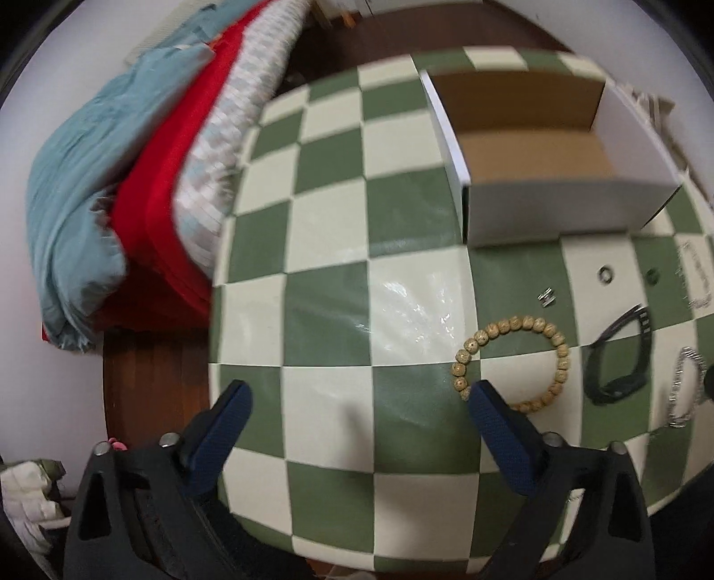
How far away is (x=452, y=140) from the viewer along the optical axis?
125 millimetres

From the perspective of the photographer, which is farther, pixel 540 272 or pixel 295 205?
pixel 295 205

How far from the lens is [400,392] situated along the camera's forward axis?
176 mm

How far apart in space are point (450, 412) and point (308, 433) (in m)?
0.11

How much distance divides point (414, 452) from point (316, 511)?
99mm

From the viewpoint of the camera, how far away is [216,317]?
247mm

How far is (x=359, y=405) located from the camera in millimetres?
183

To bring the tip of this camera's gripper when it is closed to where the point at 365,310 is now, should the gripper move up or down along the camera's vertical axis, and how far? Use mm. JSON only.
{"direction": "up", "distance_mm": 29}

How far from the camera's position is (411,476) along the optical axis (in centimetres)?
15.9

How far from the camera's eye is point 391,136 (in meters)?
0.23

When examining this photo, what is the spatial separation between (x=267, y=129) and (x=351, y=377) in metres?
0.33

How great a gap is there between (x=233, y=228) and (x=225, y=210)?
6.7 centimetres

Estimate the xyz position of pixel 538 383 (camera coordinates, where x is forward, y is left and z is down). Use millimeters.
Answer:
(146, -117, 53)

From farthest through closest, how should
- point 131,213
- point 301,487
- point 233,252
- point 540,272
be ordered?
point 131,213, point 233,252, point 301,487, point 540,272

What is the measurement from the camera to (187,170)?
305 millimetres

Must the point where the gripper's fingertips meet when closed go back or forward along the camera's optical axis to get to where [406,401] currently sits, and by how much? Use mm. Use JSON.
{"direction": "forward", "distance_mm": 43}

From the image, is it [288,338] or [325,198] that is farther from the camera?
[325,198]

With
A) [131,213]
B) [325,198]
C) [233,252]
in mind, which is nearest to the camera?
[325,198]

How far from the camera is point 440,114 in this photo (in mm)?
132

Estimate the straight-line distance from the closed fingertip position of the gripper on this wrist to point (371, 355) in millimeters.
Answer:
59

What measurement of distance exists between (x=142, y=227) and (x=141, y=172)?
0.511 feet

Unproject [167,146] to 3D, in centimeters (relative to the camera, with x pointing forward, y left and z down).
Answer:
(32.8, 33.2, -27.1)

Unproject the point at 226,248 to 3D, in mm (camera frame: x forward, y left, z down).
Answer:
(264, 141, -58)

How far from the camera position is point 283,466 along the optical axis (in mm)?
190

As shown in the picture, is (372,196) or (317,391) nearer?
(317,391)

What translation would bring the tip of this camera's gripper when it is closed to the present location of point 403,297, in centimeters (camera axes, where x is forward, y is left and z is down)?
(6.0, -3.1, -3.8)

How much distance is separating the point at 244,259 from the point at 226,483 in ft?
0.74
